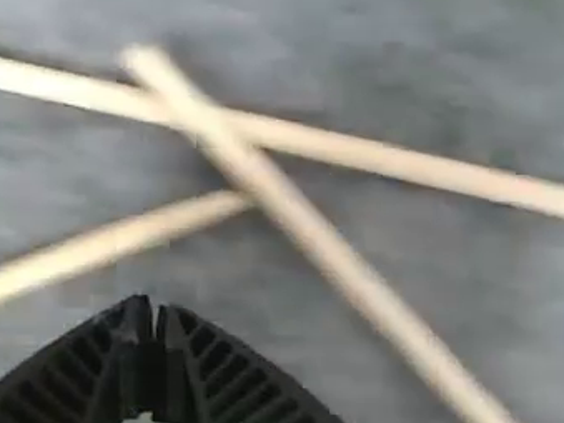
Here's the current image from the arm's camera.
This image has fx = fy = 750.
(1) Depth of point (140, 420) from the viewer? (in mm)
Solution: About 145 millimeters
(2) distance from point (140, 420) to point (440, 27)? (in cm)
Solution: About 9.5 centimeters
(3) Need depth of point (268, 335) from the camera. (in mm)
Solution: About 148 millimeters
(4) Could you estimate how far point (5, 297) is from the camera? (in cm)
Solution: About 13.7 centimeters
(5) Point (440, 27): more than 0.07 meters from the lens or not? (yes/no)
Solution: Yes
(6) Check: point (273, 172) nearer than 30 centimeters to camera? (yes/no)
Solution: Yes
